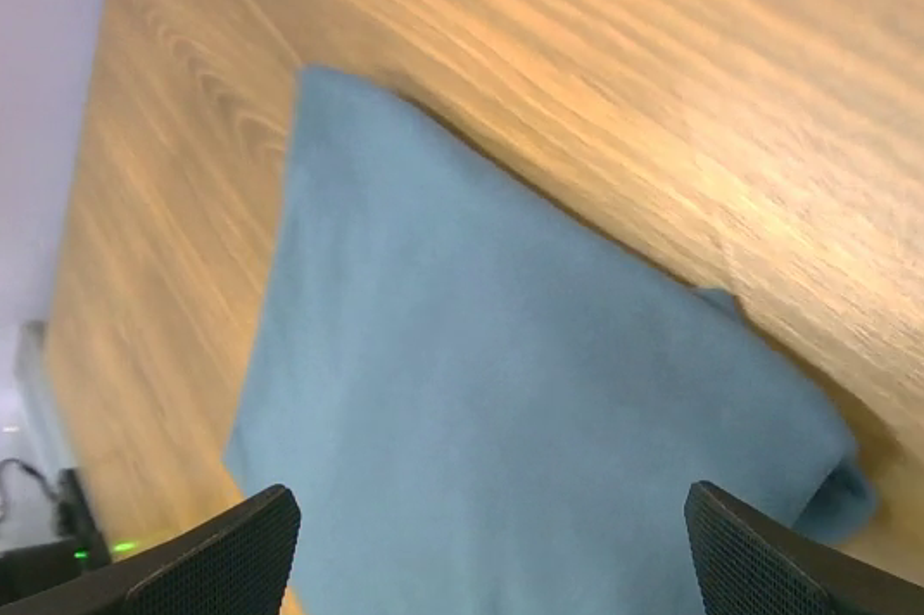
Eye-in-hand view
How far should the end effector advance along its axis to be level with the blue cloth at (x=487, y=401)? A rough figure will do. Approx. 0.08 meters.
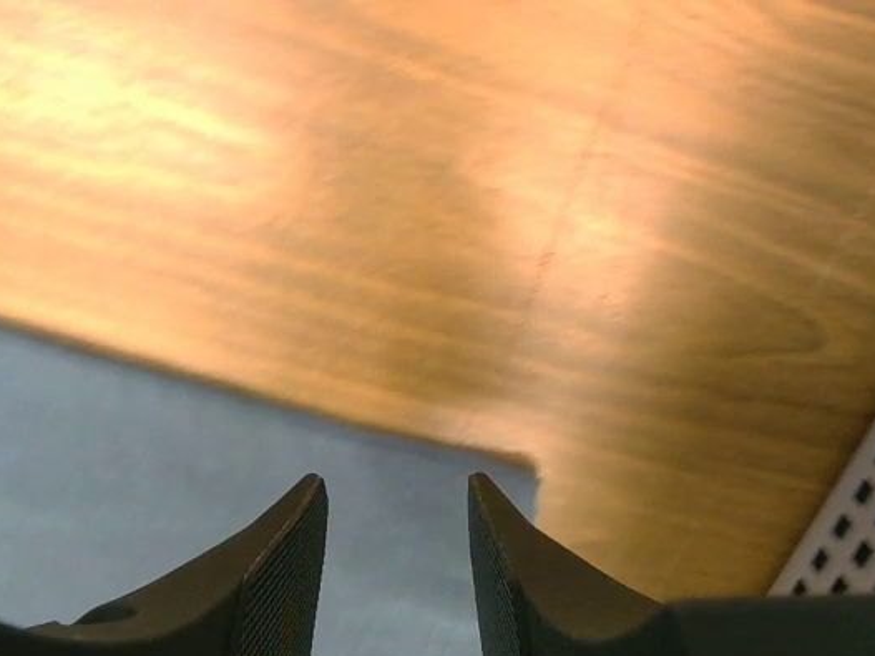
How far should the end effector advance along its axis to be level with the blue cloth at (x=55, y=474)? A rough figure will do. Approx. 0.03 meters.
